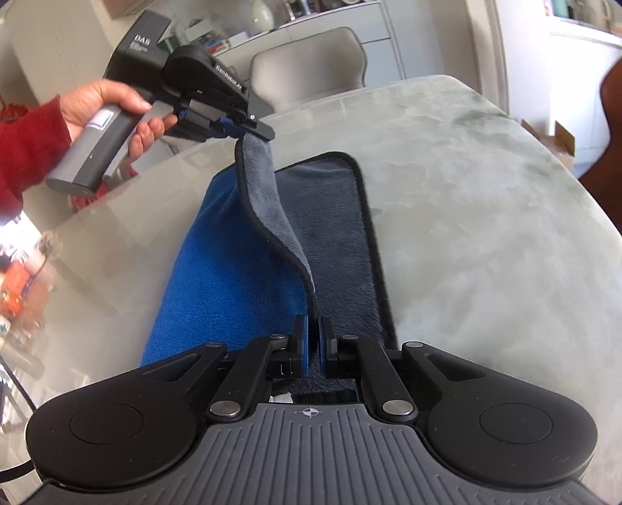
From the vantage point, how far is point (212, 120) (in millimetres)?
269

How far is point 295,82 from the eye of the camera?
972 mm

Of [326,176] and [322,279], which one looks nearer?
[322,279]

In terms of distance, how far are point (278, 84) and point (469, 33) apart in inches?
34.95

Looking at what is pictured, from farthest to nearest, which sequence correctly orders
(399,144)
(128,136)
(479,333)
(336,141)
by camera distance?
(336,141) → (399,144) → (128,136) → (479,333)

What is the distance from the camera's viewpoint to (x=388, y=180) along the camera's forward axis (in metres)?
0.279

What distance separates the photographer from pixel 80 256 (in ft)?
1.565

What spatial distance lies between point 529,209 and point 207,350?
0.250 metres

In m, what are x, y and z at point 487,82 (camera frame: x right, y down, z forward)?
(0.782, -0.781, 0.949)

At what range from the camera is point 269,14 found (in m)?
1.004

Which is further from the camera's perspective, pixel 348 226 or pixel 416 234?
pixel 348 226

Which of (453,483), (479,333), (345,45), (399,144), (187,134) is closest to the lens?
(453,483)

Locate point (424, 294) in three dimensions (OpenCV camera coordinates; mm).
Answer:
(74, 25, 181)

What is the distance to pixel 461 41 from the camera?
893 mm

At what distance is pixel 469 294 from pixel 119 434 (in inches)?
7.52

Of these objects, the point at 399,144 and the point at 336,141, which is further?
the point at 336,141

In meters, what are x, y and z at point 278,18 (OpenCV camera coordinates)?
(-0.162, -1.151, 1.046)

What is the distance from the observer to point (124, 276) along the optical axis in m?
0.338

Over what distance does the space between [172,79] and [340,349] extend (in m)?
0.246

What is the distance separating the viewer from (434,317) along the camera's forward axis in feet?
0.552

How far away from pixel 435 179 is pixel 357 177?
79 mm

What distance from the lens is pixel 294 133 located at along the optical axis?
1.479 feet

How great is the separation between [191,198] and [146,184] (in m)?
0.279
